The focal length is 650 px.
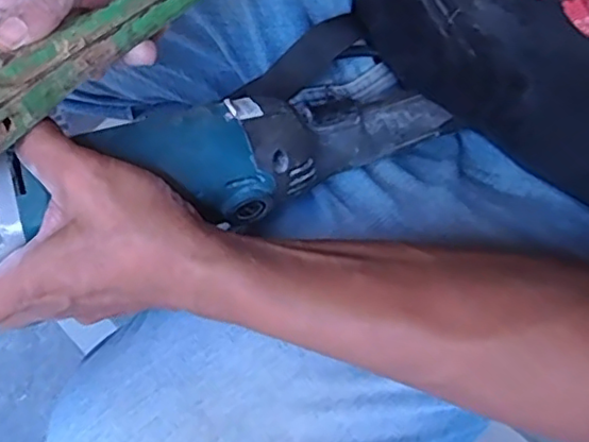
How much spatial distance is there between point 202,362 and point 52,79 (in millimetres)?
149

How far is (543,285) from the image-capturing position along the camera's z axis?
0.303 meters

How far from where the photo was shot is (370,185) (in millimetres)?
390

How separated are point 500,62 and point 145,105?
10.54 inches

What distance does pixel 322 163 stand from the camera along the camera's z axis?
1.199 ft

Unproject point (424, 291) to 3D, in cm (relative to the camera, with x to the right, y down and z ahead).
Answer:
(5.2, 2.8, 29.7)

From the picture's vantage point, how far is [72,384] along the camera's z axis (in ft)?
1.054

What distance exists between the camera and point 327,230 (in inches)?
13.98

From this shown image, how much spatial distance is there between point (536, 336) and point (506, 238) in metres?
0.081

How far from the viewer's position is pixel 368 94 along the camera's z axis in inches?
16.84

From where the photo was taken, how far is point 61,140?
28.2cm

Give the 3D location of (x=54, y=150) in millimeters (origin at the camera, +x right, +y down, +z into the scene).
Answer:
(-109, -32, 278)

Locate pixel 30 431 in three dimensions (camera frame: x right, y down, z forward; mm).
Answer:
(-256, 203, 613)

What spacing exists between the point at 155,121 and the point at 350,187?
4.85 inches

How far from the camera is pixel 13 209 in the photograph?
11.05 inches

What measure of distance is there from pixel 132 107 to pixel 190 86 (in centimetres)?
5.5

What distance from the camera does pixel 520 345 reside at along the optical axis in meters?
0.290
